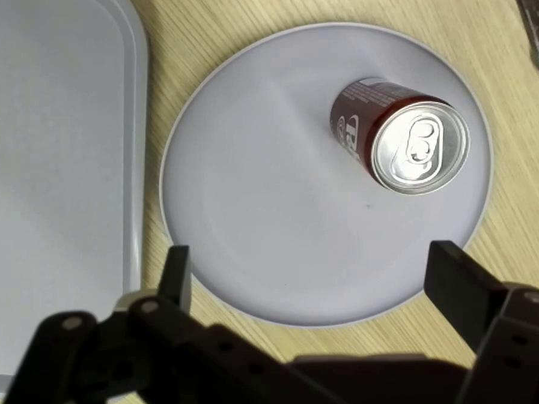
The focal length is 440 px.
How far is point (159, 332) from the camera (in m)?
0.100
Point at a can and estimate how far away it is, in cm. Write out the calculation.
Location: (397, 126)
Edges: (381, 184), (413, 90)
Size in the image = √((413 - 381)² + (184 - 90)²) = 99 px
Physical size ≈ 5.4 cm
Depth = focal length · physical size / size in the image = 440 · 5.4 / 99 = 24.0 cm
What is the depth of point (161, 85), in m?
0.336
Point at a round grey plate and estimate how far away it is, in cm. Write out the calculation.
Location: (309, 241)
Edges: (210, 291), (438, 55)
Size in the image = √((438 - 210)² + (291 - 55)²) = 328 px
Physical size ≈ 26.1 cm
Depth = focal length · physical size / size in the image = 440 · 26.1 / 328 = 35.0 cm
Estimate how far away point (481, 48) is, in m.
0.320
